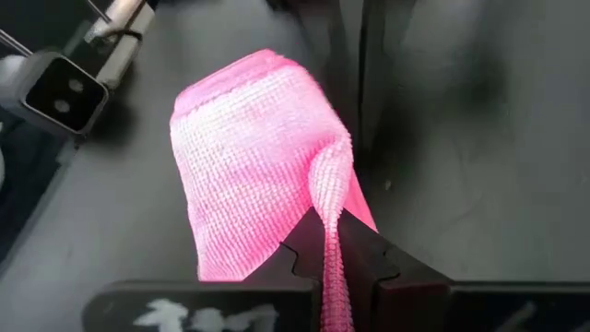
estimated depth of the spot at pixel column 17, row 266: 19 cm
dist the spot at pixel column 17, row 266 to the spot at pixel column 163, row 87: 15 cm
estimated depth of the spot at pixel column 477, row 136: 14 cm
